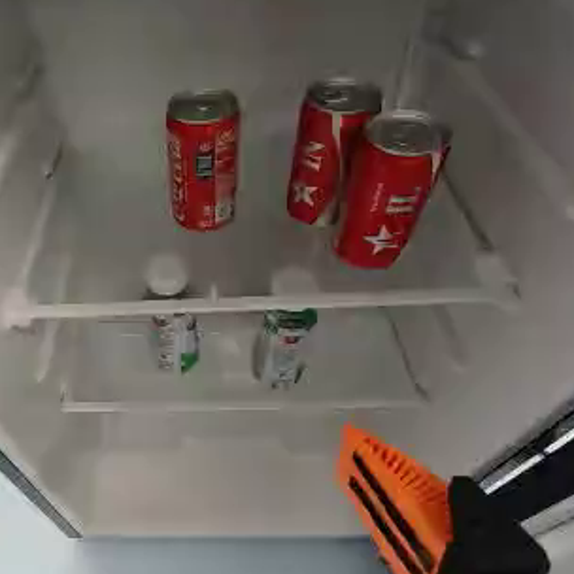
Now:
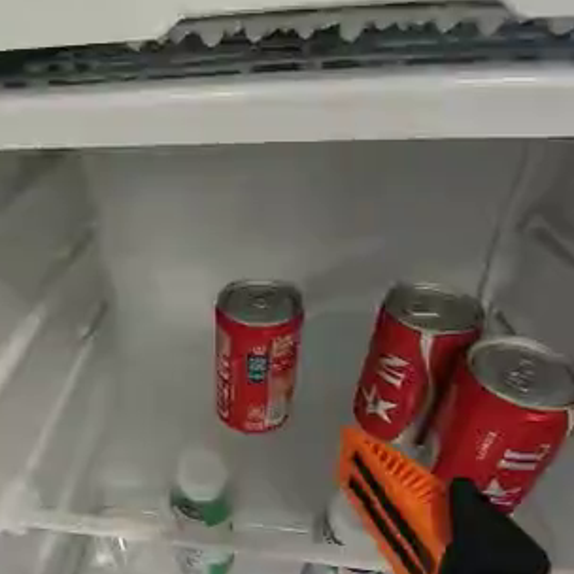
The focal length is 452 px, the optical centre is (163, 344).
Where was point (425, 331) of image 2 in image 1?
[335, 112]
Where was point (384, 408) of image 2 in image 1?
[308, 193]
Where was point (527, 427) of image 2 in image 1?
[403, 172]
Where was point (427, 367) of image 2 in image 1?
[338, 146]
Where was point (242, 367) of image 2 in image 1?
[192, 166]
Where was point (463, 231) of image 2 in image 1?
[379, 39]
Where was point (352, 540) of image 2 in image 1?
[286, 301]
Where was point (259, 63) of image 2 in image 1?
out of view
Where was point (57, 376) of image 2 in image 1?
[31, 205]
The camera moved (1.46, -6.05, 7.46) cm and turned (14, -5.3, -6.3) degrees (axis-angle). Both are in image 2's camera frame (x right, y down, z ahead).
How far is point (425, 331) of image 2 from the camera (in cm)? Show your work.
Match in image 1: (335, 112)
Lens distortion: small
Corrected for the turn = (335, 112) rotated by (-14, 5.3, 6.3) degrees = (386, 253)
Shift in y = 253 − 331 = -78 px
Pixels from centre = 253 − 344 = -91 px
Depth = (focal length × move down − pixels from centre × move ahead) ÷ shift = (452 × (-6.05) − (-91) × 7.46) ÷ (-78) = (-2734.6 − (-678.86)) ÷ (-78) = -2055.74 ÷ (-78) = 26.4 cm
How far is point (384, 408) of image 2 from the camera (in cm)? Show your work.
Match in image 1: (308, 193)
Lens distortion: small
Corrected for the turn = (308, 193) rotated by (-14, 5.3, 6.3) degrees = (358, 324)
Shift in y = 324 − 408 = -84 px
Pixels from centre = 324 − 344 = -20 px
Depth = (focal length × move down − pixels from centre × move ahead) ÷ shift = (452 × (-6.05) − (-20) × 7.46) ÷ (-84) = (-2734.6 − (-149.2)) ÷ (-84) = -2585.4 ÷ (-84) = 30.8 cm
